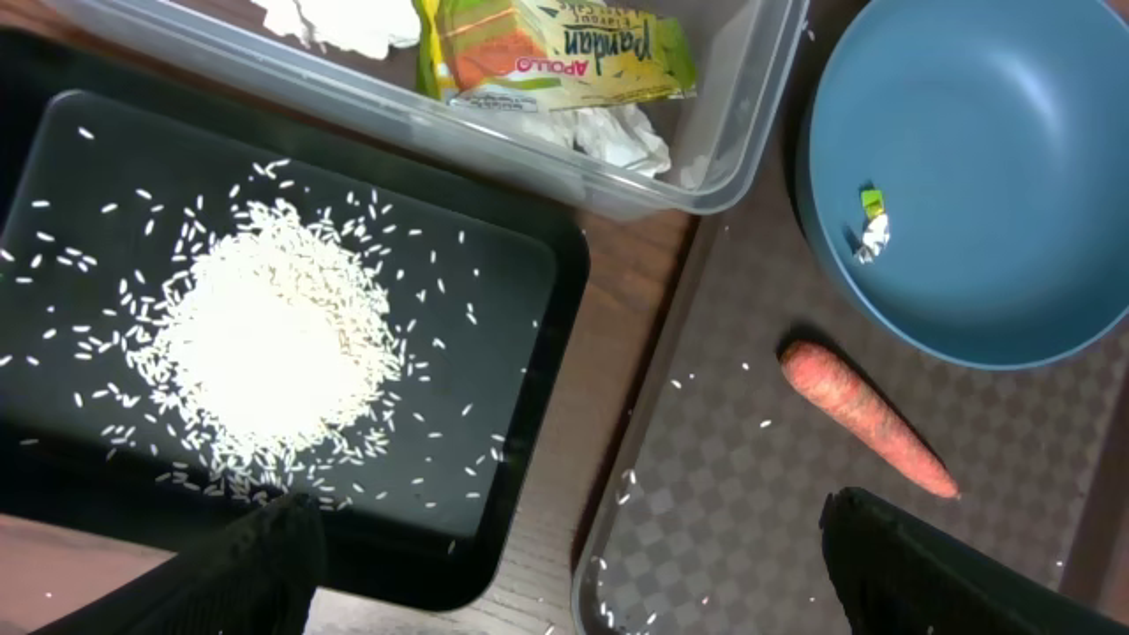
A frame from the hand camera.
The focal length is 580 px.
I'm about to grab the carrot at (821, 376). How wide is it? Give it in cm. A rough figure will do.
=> 2
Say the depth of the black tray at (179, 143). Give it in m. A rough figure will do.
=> 0.27
